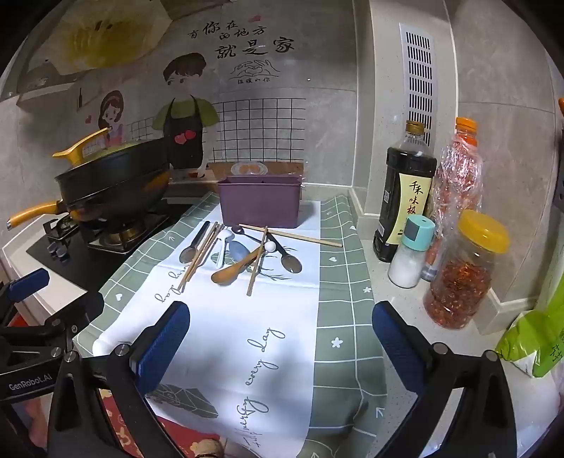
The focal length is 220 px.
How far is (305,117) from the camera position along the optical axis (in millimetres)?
533

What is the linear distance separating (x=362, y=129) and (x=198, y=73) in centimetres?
51.4

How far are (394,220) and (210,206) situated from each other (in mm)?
483

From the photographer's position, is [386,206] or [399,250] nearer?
[399,250]

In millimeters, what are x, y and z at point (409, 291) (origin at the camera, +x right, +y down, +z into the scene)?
(217, 90, 316)

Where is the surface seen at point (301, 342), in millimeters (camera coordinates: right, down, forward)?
(24, 127, 243)

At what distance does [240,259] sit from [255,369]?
214 mm

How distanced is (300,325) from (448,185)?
29.9cm

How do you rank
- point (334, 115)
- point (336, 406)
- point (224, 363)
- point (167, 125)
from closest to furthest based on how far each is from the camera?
point (336, 406)
point (224, 363)
point (334, 115)
point (167, 125)

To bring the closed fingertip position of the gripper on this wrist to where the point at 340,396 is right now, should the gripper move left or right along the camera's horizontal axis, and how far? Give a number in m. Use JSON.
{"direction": "right", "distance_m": 0.057}

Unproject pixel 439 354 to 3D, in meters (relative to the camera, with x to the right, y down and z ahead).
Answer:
(0.060, 0.044, 0.057)

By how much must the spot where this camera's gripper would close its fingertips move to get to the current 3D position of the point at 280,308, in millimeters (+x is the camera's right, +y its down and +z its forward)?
(-3, 61, 162)

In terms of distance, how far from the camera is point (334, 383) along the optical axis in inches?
7.45

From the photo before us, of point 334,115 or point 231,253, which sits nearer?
point 231,253

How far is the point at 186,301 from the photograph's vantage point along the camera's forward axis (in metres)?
0.297

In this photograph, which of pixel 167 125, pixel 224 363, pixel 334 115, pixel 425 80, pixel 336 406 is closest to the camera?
pixel 336 406

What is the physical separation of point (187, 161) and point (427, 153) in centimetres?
67.9

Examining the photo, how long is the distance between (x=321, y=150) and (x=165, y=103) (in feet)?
1.788

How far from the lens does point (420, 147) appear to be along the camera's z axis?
0.285 metres

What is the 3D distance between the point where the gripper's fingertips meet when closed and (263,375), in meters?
0.136

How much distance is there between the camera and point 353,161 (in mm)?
575

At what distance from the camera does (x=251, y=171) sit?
2.102ft

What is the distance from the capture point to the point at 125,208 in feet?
1.174

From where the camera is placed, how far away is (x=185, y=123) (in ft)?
1.911

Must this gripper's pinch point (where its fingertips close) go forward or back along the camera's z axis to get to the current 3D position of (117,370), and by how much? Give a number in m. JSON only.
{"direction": "back", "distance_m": 0.080}

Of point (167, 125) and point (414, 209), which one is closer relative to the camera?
point (414, 209)

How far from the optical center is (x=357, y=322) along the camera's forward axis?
252mm
